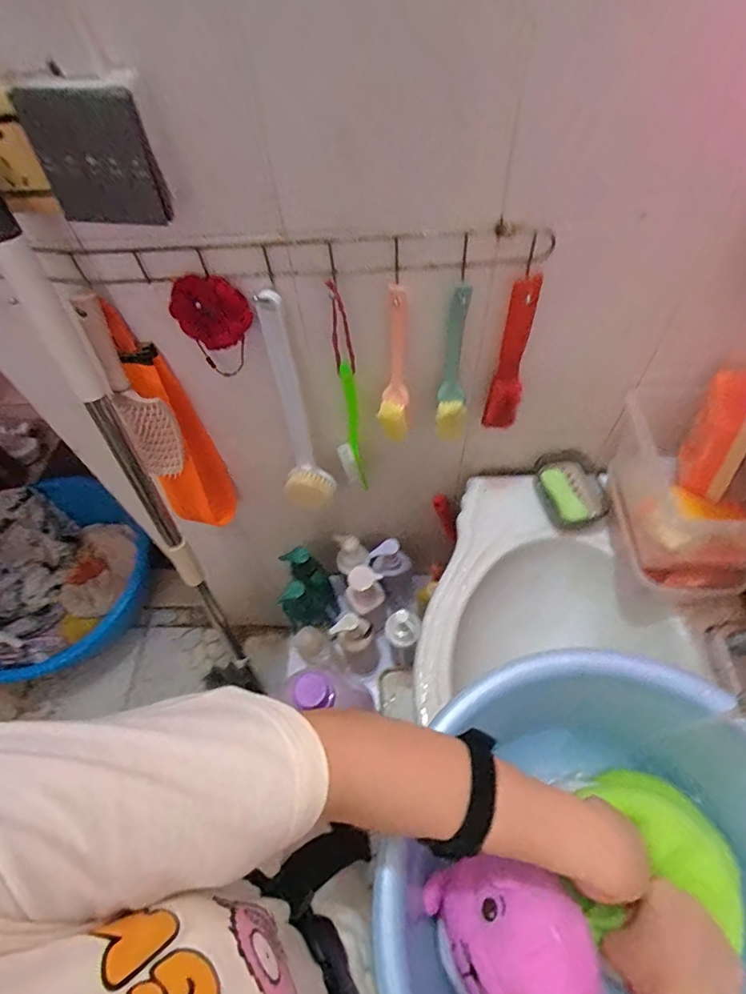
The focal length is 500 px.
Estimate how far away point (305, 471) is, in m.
0.654
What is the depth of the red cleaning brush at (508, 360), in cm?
58.7
